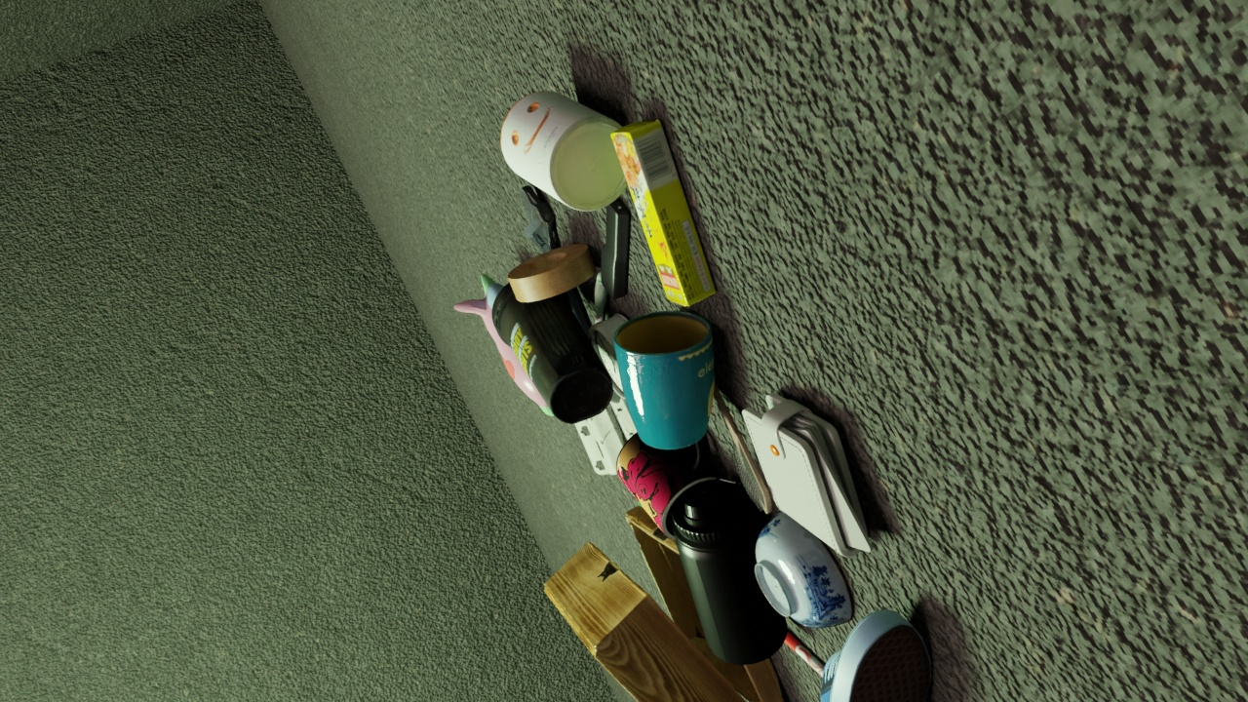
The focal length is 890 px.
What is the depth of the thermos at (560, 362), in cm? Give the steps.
Opposite edges: (509, 285), (582, 421)
Actual size across the view ~ 17.4 cm
Apparent size = sqrt((582 - 509)**2 + (421 - 285)**2) = 154 px
Distance from the camera = focal length * actual size / apparent size = 890 * 17.4 / 154 = 100.6 cm
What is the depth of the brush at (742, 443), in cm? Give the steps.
Opposite edges: (714, 384), (772, 511)
Actual size across the view ~ 12.3 cm
Apparent size = sqrt((772 - 714)**2 + (511 - 384)**2) = 140 px
Distance from the camera = focal length * actual size / apparent size = 890 * 12.3 / 140 = 78.2 cm
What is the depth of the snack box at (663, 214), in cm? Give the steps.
Opposite edges: (633, 123), (693, 304)
Actual size across the view ~ 15.3 cm
Apparent size = sqrt((693 - 633)**2 + (304 - 123)**2) = 191 px
Distance from the camera = focal length * actual size / apparent size = 890 * 15.3 / 191 = 71.3 cm
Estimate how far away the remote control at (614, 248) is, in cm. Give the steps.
Opposite edges: (619, 198), (614, 298)
Actual size across the view ~ 9.9 cm
Apparent size = sqrt((619 - 614)**2 + (298 - 198)**2) = 100 px
Distance from the camera = focal length * actual size / apparent size = 890 * 9.9 / 100 = 88.1 cm
